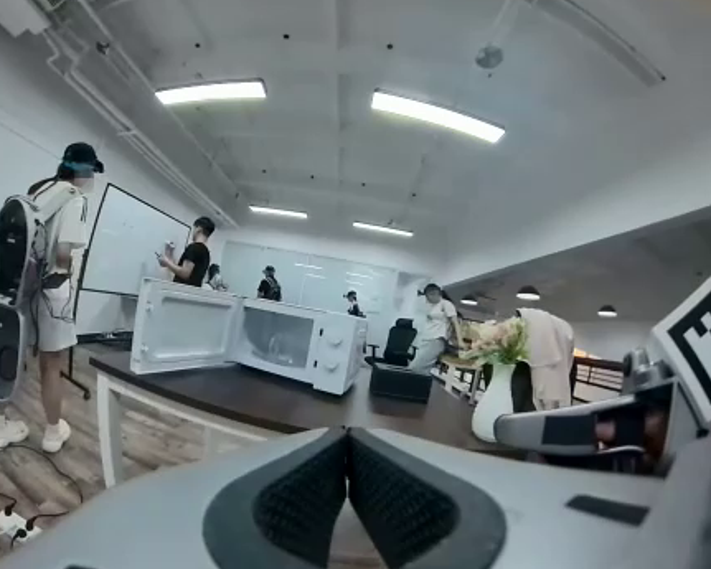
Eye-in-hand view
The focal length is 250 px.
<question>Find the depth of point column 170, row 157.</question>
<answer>3341 mm</answer>
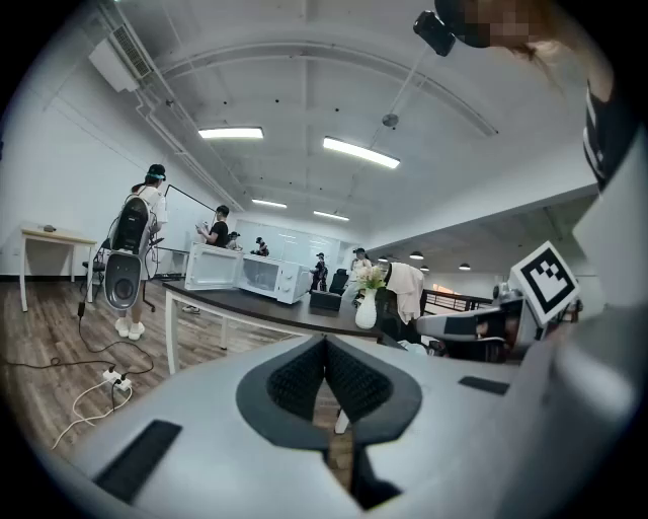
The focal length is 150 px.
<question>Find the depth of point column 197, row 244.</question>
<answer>660 mm</answer>
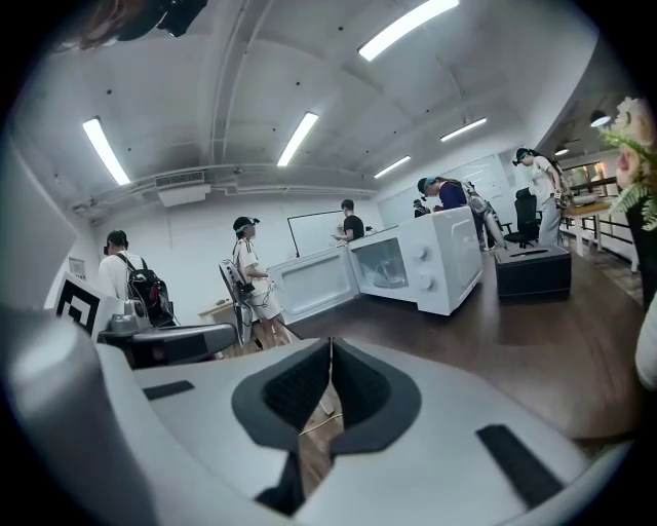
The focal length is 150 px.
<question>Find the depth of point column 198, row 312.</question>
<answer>2601 mm</answer>
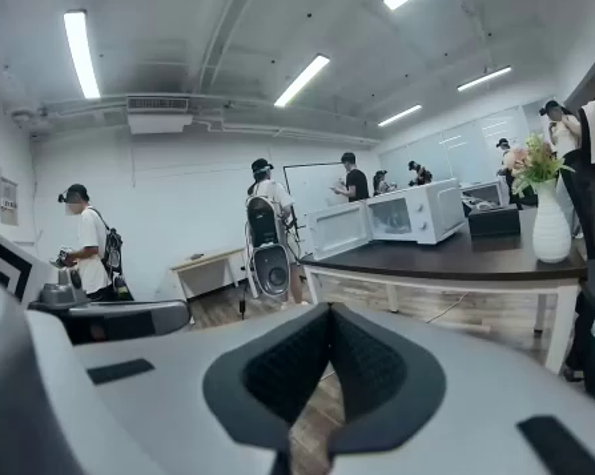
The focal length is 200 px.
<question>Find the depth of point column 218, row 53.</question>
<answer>2189 mm</answer>
